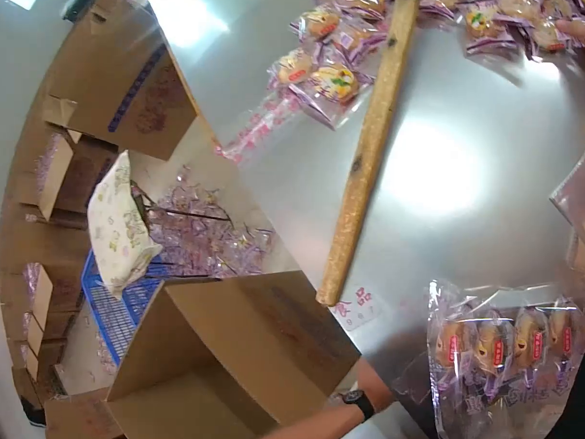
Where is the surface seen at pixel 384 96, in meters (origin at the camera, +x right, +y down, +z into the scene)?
(0.101, -0.140, 0.305)

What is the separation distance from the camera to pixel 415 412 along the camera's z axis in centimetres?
29.7

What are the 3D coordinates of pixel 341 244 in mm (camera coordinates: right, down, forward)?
(55, 28, 332)

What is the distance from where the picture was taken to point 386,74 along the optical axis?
0.995 ft

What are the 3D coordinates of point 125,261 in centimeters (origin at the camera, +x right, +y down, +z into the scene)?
(-51.1, 12.7, 79.5)

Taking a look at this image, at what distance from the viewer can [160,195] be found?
1436mm

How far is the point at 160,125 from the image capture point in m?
1.275

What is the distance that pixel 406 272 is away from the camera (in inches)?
37.99

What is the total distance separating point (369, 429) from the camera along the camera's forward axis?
0.386 m

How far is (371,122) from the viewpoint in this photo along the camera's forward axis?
12.28 inches

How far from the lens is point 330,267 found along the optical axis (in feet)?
1.107

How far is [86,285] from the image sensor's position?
119.9 centimetres
